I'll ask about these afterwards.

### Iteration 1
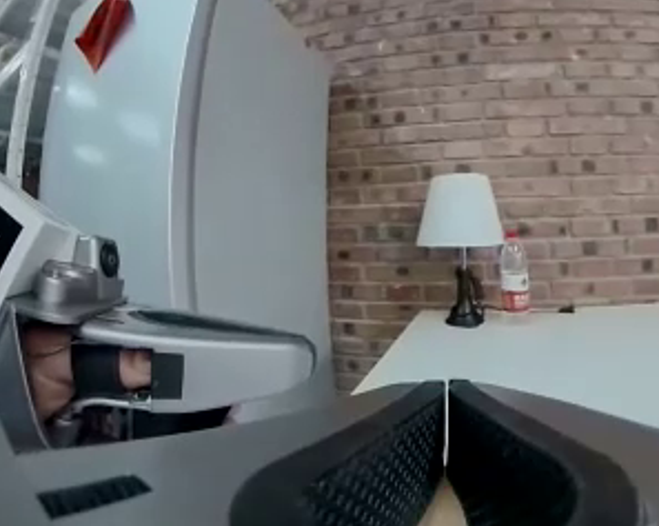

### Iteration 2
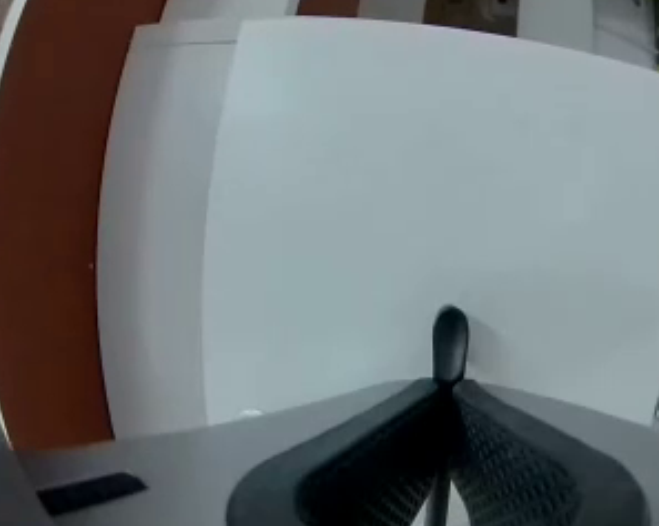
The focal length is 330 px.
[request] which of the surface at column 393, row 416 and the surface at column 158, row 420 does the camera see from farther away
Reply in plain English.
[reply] In terms of distance to the camera, between the surface at column 393, row 416 and the surface at column 158, row 420 the larger belongs to the surface at column 158, row 420.
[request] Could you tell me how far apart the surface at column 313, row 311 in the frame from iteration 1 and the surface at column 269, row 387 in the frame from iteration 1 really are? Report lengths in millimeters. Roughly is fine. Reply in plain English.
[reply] The estimated distance from the surface at column 269, row 387 in the frame from iteration 1 to the surface at column 313, row 311 in the frame from iteration 1 is 777 mm.
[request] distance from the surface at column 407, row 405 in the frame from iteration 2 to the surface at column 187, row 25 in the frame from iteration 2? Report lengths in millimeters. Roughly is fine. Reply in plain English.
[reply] Going straight from the surface at column 407, row 405 in the frame from iteration 2 to the surface at column 187, row 25 in the frame from iteration 2 covers 181 mm.
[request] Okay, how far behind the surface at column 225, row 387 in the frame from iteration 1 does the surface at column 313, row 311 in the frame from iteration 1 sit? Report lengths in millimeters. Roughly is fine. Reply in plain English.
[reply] Behind the surface at column 225, row 387 in the frame from iteration 1, at a greater camera distance, sits the surface at column 313, row 311 in the frame from iteration 1, by 786 mm.
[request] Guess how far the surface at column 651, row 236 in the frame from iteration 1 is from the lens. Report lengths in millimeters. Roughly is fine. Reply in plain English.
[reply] The camera depth at the surface at column 651, row 236 in the frame from iteration 1 is 628 mm.
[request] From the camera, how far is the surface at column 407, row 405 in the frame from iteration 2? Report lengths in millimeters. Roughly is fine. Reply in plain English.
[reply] Along the camera's viewing axis, the surface at column 407, row 405 in the frame from iteration 2 is 91 mm out.
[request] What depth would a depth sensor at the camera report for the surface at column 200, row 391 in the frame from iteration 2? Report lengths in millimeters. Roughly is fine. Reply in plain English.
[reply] The estimated depth of the surface at column 200, row 391 in the frame from iteration 2 from the camera is 153 mm.
